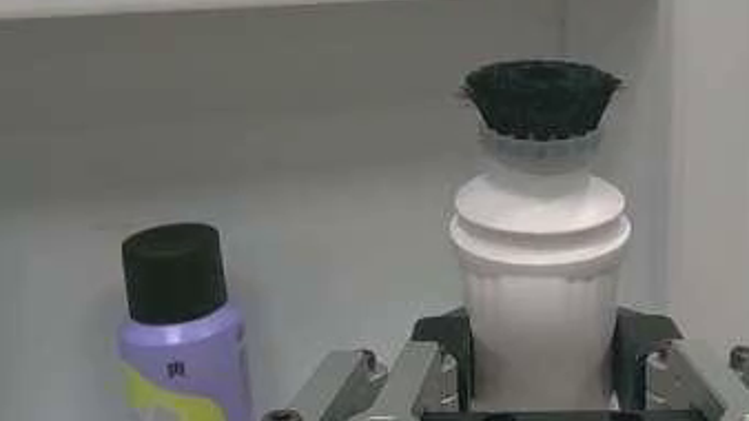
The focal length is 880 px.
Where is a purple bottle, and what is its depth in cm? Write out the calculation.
Location: (180, 335)
Edges: (129, 399), (246, 386)
Apparent span = √((246 - 129)² + (399 - 386)²) = 118 px
Physical span ≈ 4.1 cm
Distance = focal length × physical span / apparent span = 880 × 4.1 / 118 = 30.6 cm
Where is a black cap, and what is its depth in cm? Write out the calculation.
Location: (176, 284)
Edges: (125, 280), (221, 267)
Apparent span = √((221 - 125)² + (280 - 267)²) = 97 px
Physical span ≈ 3.3 cm
Distance = focal length × physical span / apparent span = 880 × 3.3 / 97 = 29.9 cm
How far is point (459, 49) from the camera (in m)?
0.39
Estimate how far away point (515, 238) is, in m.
0.19
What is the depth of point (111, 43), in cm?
34.5
